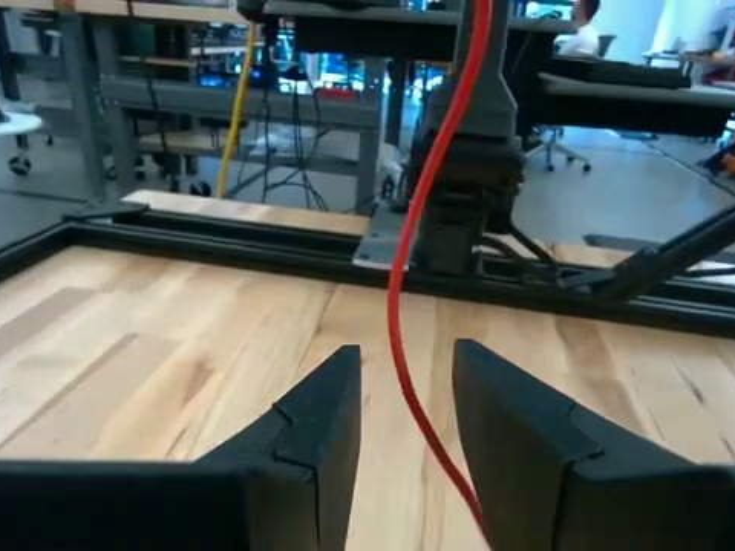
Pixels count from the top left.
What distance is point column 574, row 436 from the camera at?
0.065 m
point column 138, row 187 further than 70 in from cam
yes
